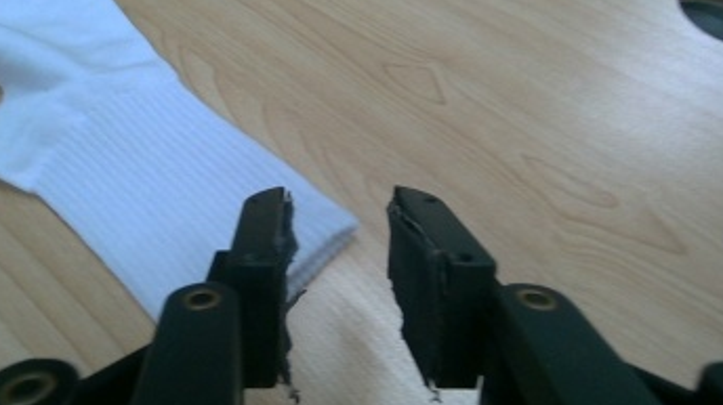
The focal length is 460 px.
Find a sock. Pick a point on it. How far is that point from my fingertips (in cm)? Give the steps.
Where the fingertips would meet: at (335, 225), depth ≈ 11.2 cm
Sock: at (101, 137), depth ≈ 18.5 cm
Forward = object depth - fingertip depth = 18.5 - 11.2 = 7.3 cm
Right of the fingertips ≈ -8.9 cm
Down from the fingertips ≈ -3.2 cm
Straight-line distance = sqrt(forward^2 + right^2 + down^2) = sqrt(7.3^2 + (-8.9)^2 + (-3.2)^2) = 11.9 cm
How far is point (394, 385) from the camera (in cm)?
14.1
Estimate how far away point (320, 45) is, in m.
0.20
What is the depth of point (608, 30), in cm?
20.4
